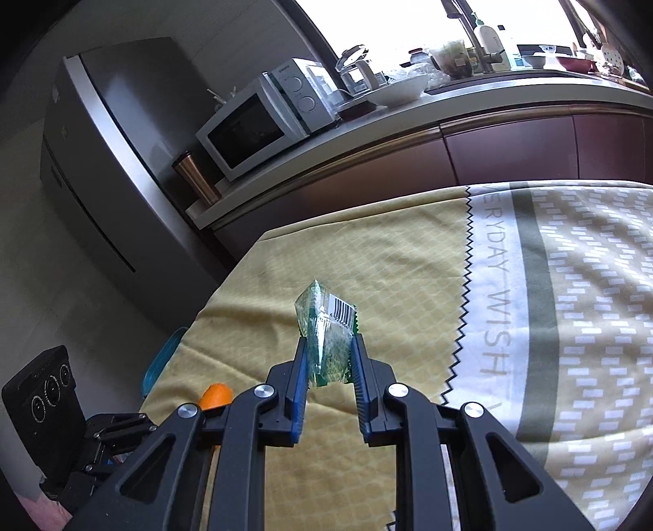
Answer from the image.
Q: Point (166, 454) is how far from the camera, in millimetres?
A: 49 millimetres
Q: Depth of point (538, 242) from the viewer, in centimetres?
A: 15.6 centimetres
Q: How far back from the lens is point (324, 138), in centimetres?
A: 52.7 centimetres
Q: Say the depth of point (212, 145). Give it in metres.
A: 0.730 metres
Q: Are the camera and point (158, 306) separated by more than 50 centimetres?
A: yes
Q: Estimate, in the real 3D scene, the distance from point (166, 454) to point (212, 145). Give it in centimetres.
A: 94.3 centimetres
